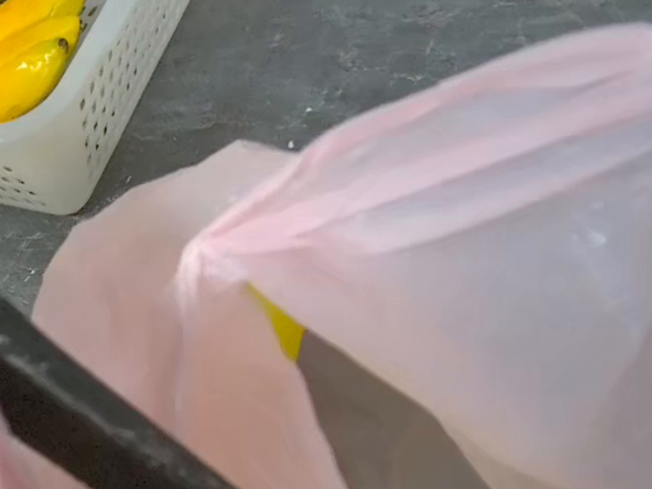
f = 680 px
Query: What's the distance to the spot at pixel (264, 102) from the camera position? (in centimeters)
Result: 43.7 cm
Query: Depth reading at the spot at pixel (68, 55)? (in centimeters)
Result: 39.0 cm
Query: Using depth, how far is the spot at pixel (68, 55) from the spot at pixel (256, 93)? (in centimeters)
Result: 11.4 cm
Query: Depth reading at the spot at pixel (256, 93)? (in centimeters)
Result: 44.0 cm
Query: Please tell me the depth of the spot at pixel (625, 133) as seen from the camera. (in centimeters)
Result: 11.6 cm
Query: Report the depth value at the spot at pixel (93, 420). (in centimeters)
Result: 6.6 cm
Query: Depth of the spot at pixel (60, 401) from the viewer? (in centimeters)
Result: 6.4 cm
Query: What distance is the spot at pixel (299, 10) from the camera at? (in centimeters)
Result: 47.5 cm
